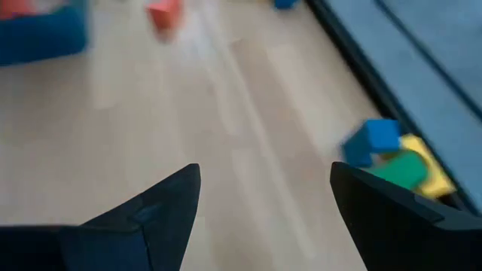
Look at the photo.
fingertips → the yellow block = 225 mm
